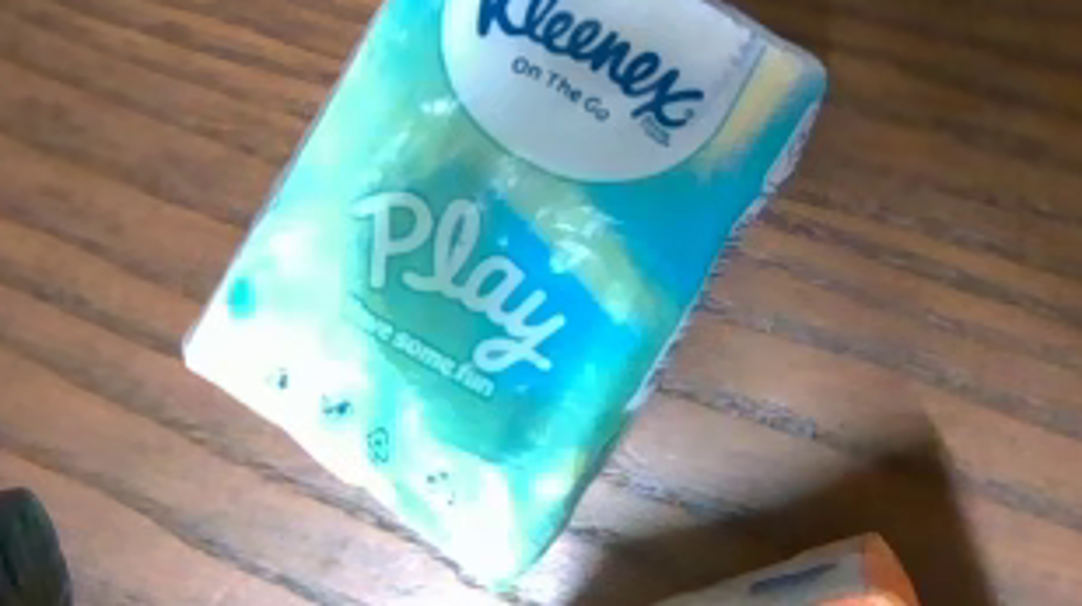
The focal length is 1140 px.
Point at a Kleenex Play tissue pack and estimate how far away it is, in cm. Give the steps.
Pixel: (555, 145)
Endpoints: (324, 114), (674, 334)
Size in the image = sqrt((674 - 324)**2 + (334 - 114)**2) = 413 px
Actual size ~ 5.0 cm
Depth = focal length * actual size / size in the image = 1140 * 5.0 / 413 = 13.8 cm
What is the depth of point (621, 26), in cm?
13.2
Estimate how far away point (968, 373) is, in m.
0.151
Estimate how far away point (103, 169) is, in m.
0.176
